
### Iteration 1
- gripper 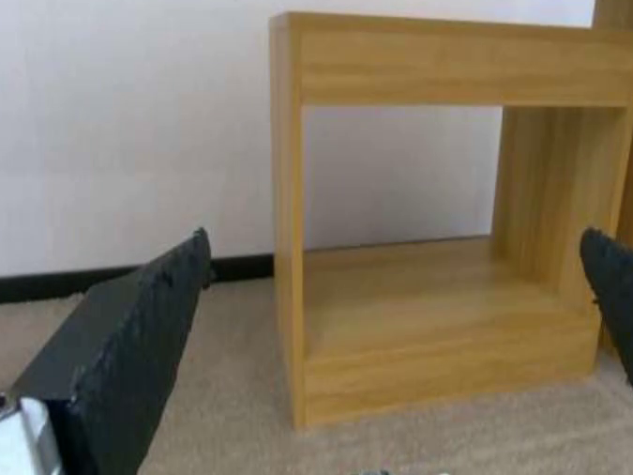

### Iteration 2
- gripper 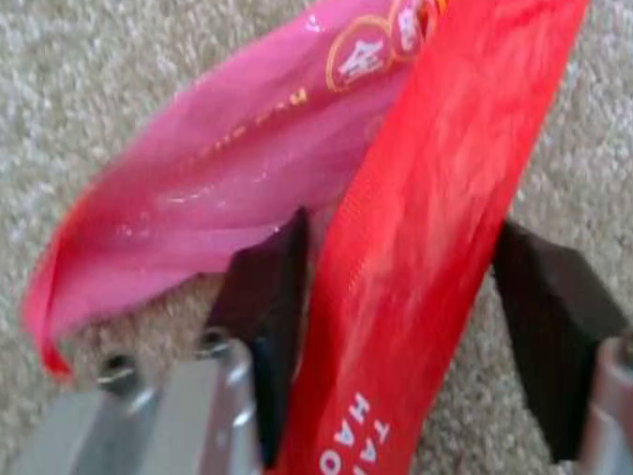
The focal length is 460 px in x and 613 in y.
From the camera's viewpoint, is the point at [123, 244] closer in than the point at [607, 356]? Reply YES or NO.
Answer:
NO
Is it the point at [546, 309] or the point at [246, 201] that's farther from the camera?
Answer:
point at [246, 201]
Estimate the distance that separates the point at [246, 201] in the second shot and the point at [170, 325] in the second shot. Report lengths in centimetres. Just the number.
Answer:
3.4
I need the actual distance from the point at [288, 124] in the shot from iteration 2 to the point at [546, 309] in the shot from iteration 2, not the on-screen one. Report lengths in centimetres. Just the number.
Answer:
8.2
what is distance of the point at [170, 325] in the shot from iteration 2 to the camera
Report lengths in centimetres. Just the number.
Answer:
13.4
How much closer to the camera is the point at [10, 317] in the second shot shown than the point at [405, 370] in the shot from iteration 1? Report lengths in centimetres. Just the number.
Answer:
59.9
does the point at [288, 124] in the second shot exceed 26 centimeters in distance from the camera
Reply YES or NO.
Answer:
NO
